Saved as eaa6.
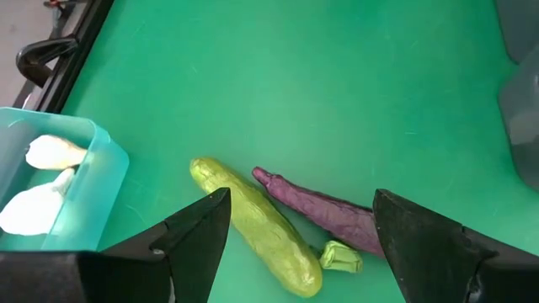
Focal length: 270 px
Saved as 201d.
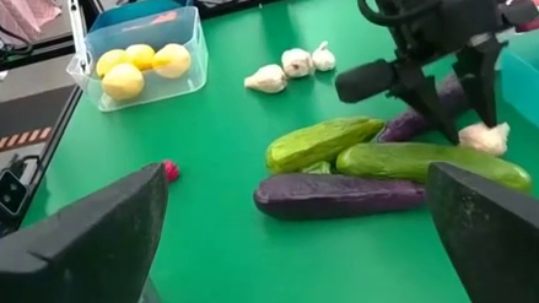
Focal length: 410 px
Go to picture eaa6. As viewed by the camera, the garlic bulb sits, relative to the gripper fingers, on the left.
